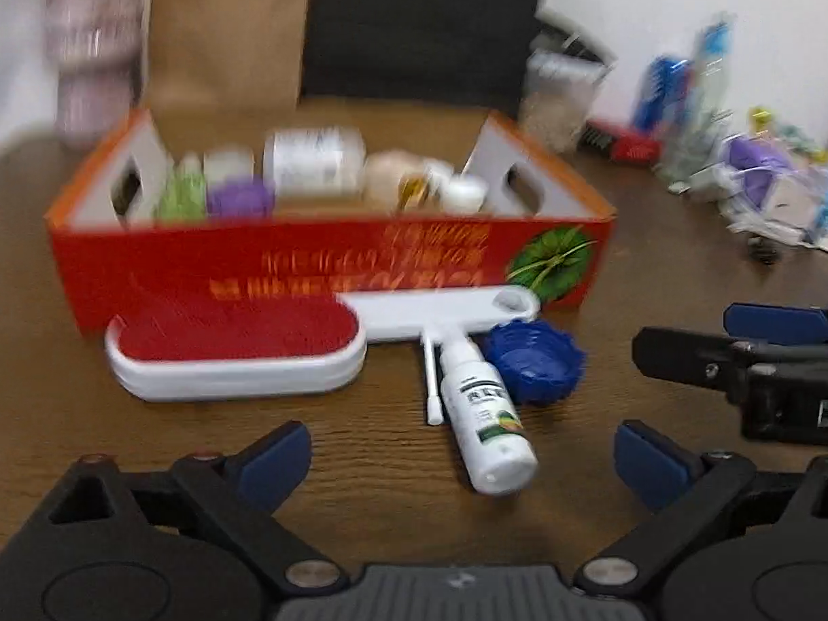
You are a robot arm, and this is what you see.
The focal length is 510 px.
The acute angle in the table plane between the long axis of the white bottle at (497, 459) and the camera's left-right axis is 74 degrees.
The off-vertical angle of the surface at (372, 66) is 3 degrees.
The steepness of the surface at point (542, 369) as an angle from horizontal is 6 degrees.
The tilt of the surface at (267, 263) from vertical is 1 degree.
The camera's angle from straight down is 54 degrees.
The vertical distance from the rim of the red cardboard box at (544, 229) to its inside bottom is 6.9 centimetres.
